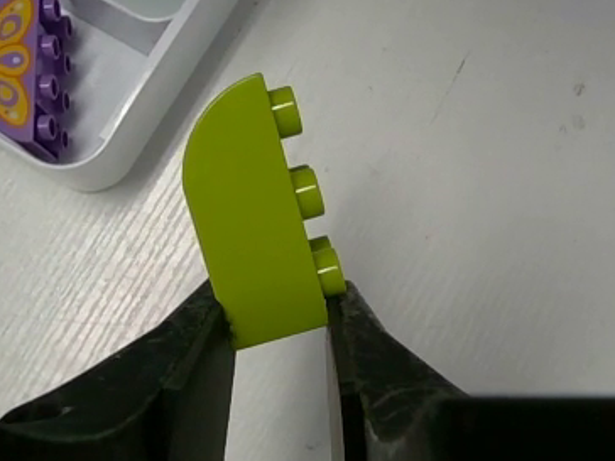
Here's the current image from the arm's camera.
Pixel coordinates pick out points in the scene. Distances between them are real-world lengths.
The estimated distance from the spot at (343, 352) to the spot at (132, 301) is 7.1 inches.
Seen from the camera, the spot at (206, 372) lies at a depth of 4.2 inches.
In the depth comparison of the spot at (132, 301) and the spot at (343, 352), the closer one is the spot at (343, 352).
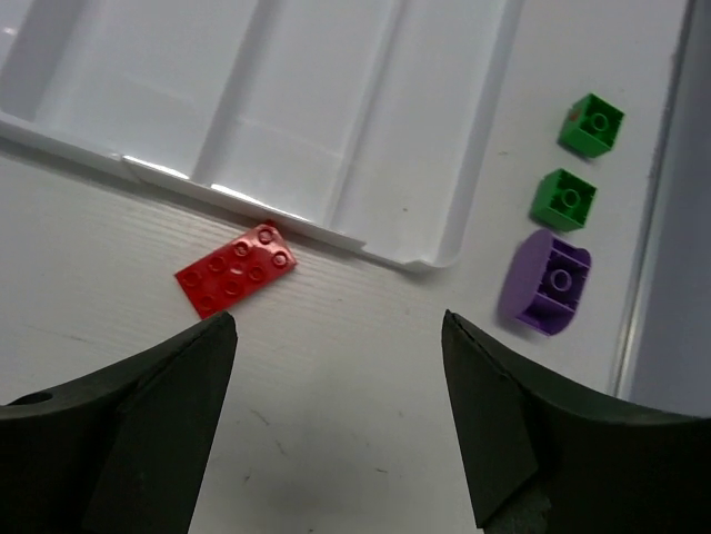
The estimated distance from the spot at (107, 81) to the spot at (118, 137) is 1.4 inches.
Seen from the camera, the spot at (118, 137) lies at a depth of 10.2 inches.
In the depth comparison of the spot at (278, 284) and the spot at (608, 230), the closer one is the spot at (278, 284).
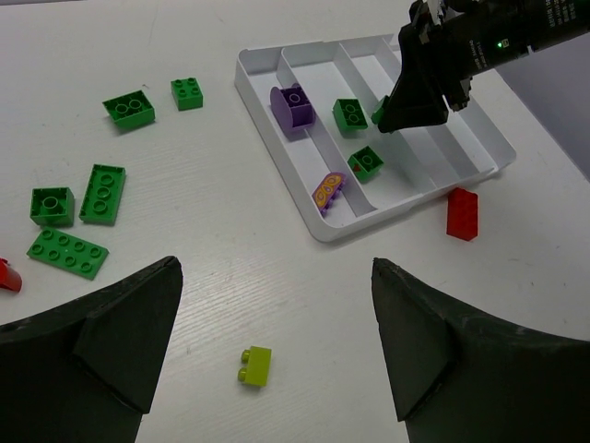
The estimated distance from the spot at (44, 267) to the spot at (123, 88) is 9.4 inches.
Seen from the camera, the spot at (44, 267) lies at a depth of 13.5 inches.
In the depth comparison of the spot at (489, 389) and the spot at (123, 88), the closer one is the spot at (489, 389).
